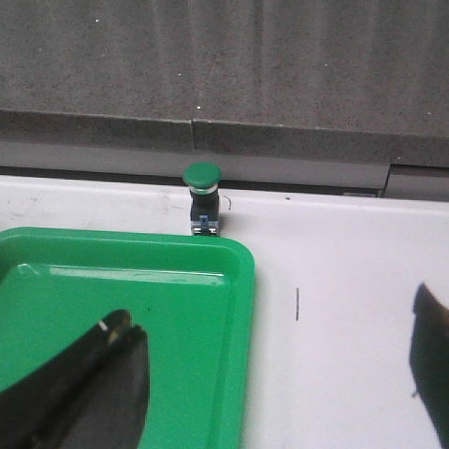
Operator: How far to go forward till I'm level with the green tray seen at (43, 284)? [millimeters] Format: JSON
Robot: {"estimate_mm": 288}
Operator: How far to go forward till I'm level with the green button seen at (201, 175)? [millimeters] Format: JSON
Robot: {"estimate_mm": 341}
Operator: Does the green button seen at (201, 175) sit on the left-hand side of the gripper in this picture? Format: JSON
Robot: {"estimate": true}
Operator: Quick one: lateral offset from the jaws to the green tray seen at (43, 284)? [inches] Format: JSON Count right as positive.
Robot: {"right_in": -8.5}
